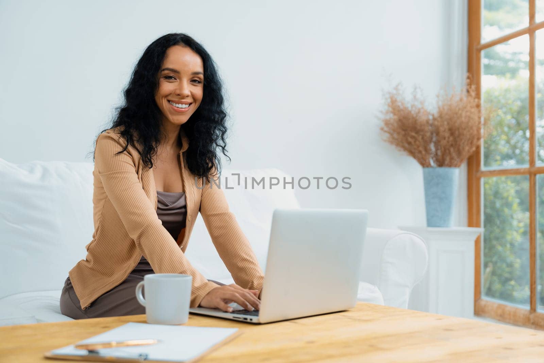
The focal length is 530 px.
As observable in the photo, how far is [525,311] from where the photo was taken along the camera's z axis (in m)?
2.86

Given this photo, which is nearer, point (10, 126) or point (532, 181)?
point (10, 126)

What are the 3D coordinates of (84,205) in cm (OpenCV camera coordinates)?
(-67, 9, 189)

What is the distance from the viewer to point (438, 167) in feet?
9.68

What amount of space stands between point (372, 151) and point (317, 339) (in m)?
2.45

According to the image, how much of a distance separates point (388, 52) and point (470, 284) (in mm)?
1428

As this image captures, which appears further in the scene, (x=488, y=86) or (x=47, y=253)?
(x=488, y=86)

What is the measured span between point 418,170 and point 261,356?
278 centimetres

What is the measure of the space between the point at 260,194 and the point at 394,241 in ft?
2.01

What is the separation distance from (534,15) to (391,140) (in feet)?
3.33

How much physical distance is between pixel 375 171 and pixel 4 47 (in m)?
2.03

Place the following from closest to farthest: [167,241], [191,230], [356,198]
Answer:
[167,241] < [191,230] < [356,198]

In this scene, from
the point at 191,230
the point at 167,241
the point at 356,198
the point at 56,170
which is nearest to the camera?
the point at 167,241

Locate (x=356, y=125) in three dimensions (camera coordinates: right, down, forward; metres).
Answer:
(0.49, -0.33, 3.08)

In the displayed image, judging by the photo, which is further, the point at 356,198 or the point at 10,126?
the point at 356,198

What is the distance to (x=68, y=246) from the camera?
5.88 ft

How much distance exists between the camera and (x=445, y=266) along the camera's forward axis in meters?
2.84

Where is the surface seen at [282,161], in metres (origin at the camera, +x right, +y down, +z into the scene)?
(0.06, -0.11, 2.87)

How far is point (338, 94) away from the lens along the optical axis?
119 inches

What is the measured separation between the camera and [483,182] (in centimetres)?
323

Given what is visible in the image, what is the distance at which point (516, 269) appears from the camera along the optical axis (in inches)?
116

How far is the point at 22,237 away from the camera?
1.74 m

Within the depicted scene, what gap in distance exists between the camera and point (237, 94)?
9.04 feet
